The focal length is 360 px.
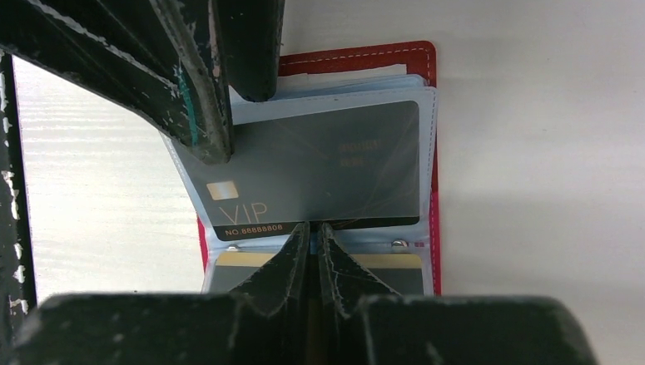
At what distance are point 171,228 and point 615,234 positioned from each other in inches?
7.28

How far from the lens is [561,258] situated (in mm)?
144

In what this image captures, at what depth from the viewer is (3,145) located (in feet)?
0.554

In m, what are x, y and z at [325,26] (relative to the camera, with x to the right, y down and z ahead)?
(0.001, -0.062, 0.144)

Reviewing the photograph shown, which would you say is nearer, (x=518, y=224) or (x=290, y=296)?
(x=290, y=296)

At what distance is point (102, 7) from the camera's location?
0.077 m

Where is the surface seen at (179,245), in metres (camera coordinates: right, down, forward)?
(-0.066, 0.029, 0.164)

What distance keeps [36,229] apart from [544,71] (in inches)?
9.32

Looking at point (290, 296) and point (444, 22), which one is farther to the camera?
point (444, 22)

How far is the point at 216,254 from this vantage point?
156 millimetres

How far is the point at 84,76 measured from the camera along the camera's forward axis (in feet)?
0.306

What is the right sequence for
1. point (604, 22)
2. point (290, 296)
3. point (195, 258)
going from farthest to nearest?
point (195, 258) → point (604, 22) → point (290, 296)

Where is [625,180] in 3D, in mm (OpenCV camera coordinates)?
(115, -1, 138)

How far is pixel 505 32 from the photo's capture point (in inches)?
5.37

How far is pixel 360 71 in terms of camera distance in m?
0.144

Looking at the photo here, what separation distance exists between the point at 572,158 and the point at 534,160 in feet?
0.044

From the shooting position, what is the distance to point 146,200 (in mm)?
163

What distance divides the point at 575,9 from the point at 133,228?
7.97 inches

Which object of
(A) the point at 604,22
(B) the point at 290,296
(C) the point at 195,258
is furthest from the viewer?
(C) the point at 195,258

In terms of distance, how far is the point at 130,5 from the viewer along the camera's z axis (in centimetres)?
7.4

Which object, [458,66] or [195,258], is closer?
[458,66]

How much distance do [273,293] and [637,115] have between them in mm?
148

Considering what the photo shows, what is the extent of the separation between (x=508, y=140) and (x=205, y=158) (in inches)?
4.48
